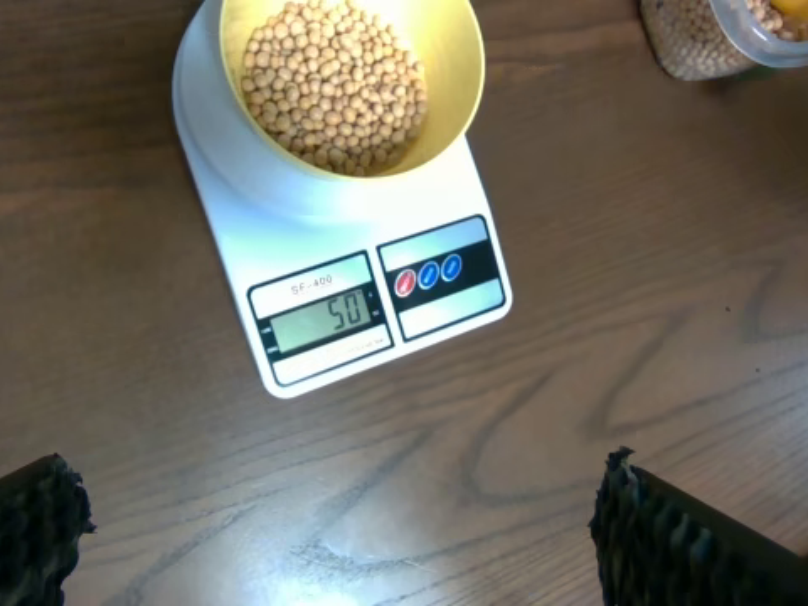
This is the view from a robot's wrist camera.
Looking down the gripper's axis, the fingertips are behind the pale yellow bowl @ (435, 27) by 9.0 inches.
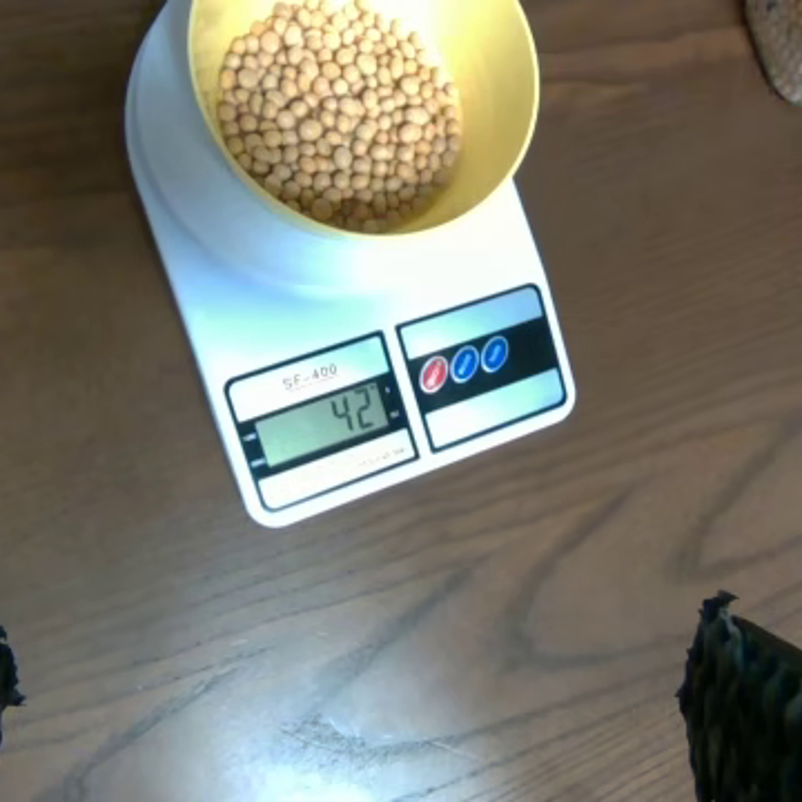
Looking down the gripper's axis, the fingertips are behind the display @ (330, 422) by 7.3 inches.
